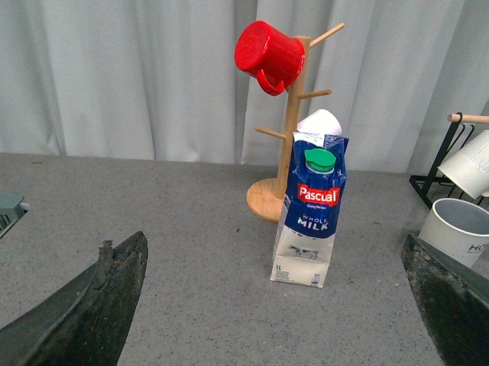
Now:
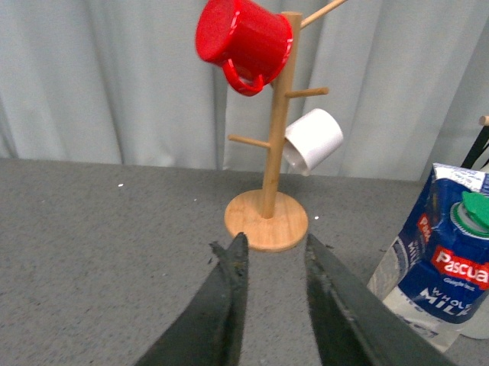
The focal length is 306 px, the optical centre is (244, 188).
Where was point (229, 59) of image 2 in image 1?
[261, 69]
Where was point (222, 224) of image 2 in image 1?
[245, 204]
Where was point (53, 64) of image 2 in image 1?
[106, 76]
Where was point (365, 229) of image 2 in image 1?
[361, 208]
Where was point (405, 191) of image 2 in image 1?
[393, 180]
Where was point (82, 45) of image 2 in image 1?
[131, 60]
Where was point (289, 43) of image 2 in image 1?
[302, 59]
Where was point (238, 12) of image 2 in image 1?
[268, 37]
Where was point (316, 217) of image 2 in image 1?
hidden
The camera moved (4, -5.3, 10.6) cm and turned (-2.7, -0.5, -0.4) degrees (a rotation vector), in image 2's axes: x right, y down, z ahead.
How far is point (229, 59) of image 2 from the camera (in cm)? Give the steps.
In image 1: (261, 69)
Lens distortion: small
Corrected for the turn = (261, 69) rotated by (2.7, 0.5, 0.4) degrees = (265, 52)
Disparity in x = 265 - 229 = 36 px
Pixels from centre = 265 - 244 = 21 px
Depth = (focal length * move right - pixels from centre * move ahead) / disparity = (306 * 4 - 21 * 10.6) / 36 = (1224 - 222.6) / 36 = 1001.4 / 36 = 27.8 cm
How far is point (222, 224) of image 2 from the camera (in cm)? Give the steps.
In image 1: (245, 204)
Lens distortion: small
Corrected for the turn = (245, 204) rotated by (2.7, 0.5, 0.4) degrees = (248, 190)
Disparity in y = 190 - 224 = -34 px
Pixels from centre = 190 - 188 = 2 px
Depth = (focal length * move down - pixels from centre * move ahead) / disparity = (306 * (-5.3) - 2 * 10.6) / (-34) = (-1621.8 - 21.2) / (-34) = -1643 / (-34) = 48.3 cm
